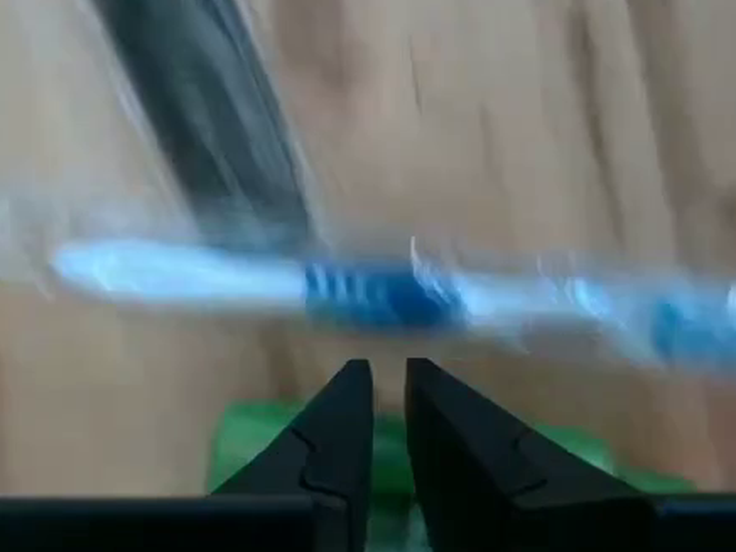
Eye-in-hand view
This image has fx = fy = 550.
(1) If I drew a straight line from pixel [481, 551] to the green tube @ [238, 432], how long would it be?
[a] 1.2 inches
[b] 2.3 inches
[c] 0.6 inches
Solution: [b] 2.3 inches
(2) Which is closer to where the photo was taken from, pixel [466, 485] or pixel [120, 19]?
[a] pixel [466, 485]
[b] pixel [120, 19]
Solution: [a] pixel [466, 485]
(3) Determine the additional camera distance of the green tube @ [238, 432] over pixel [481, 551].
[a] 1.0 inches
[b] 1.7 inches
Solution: [b] 1.7 inches
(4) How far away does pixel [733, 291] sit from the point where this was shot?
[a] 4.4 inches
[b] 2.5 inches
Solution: [a] 4.4 inches
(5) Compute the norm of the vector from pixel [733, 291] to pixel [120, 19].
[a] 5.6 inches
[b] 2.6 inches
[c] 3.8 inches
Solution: [a] 5.6 inches
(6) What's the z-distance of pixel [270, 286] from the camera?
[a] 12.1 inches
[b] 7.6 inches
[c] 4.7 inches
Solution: [c] 4.7 inches
